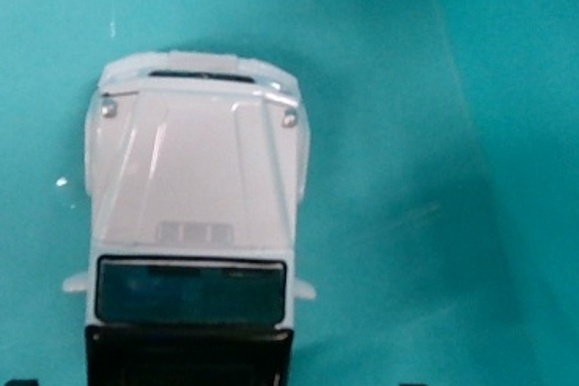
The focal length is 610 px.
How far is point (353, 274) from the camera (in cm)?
18.9
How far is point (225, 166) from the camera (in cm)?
13.2
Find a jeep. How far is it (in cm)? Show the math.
Pixel: (199, 191)
Edge pixels: (85, 301), (293, 301)
Size in the image = 293 - 85 = 208 px
Actual size ≈ 4.4 cm
Distance from the camera = focal length * actual size / size in the image = 610 * 4.4 / 208 = 12.9 cm
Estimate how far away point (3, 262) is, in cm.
17.5
